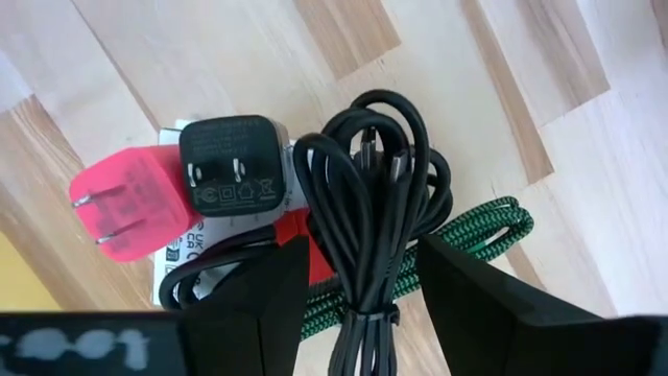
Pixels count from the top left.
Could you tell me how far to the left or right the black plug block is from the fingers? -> Left by 4.3 centimetres
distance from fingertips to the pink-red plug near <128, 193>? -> 7.9 centimetres
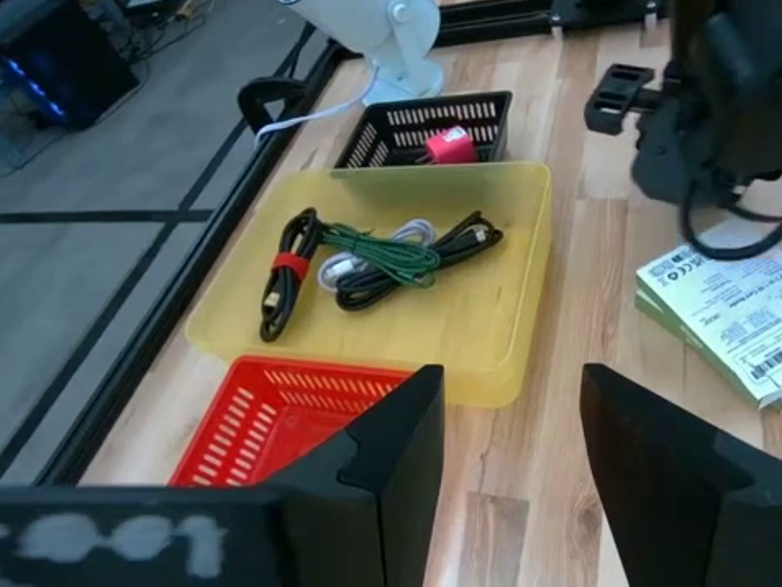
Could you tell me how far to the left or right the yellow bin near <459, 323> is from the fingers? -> Left by 1.9 centimetres
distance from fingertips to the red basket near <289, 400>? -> 33.0 centimetres
